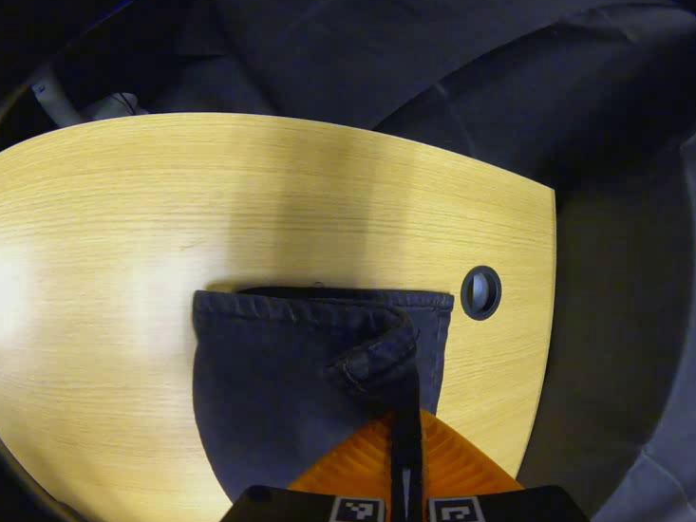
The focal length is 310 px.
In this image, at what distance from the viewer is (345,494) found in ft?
0.219

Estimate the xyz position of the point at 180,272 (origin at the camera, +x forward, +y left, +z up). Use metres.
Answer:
(0.188, 0.116, -0.006)

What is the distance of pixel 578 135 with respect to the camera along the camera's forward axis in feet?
0.831

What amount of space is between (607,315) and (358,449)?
0.292 metres

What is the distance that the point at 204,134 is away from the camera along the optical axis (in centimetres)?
19.2

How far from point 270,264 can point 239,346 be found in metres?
0.067

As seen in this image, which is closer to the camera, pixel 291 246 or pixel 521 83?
pixel 291 246

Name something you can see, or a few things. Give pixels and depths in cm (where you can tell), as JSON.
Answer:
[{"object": "light wooden table", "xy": [90, 214]}, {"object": "jeans", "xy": [300, 366], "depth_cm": 18.3}]

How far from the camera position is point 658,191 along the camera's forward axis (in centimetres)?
15.7

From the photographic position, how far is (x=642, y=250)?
0.181 metres

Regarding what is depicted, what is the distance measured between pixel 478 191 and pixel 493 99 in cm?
23.7

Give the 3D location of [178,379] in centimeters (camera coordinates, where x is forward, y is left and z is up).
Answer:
(18.2, 12.9, -9.0)

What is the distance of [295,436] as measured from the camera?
6.73 inches

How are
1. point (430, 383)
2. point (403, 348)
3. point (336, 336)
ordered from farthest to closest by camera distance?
1. point (430, 383)
2. point (336, 336)
3. point (403, 348)

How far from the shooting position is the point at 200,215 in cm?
19.4

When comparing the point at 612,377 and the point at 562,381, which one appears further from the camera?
the point at 562,381

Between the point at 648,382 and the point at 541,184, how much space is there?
304mm

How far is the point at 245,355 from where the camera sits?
0.179 m
